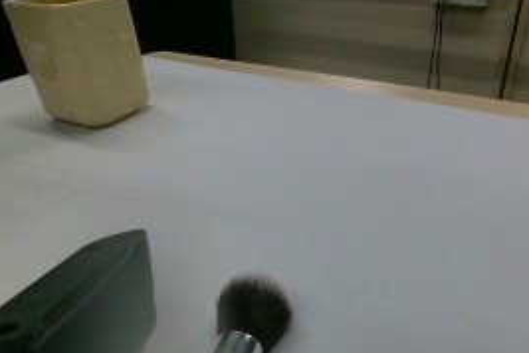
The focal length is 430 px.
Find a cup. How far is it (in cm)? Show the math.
Position in the image: (74, 28)
Opposite edges: (28, 69), (137, 40)
Apparent size = sqrt((137 - 28)**2 + (69 - 40)**2) = 113 px
True size ~ 9.8 cm
Distance from the camera = focal length * true size / apparent size = 430 * 9.8 / 113 = 37.3 cm
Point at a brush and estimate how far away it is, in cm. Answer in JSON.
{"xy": [254, 310], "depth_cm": 19.0}
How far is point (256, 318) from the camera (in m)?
0.189
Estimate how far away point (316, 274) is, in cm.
23.6
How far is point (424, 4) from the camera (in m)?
1.386
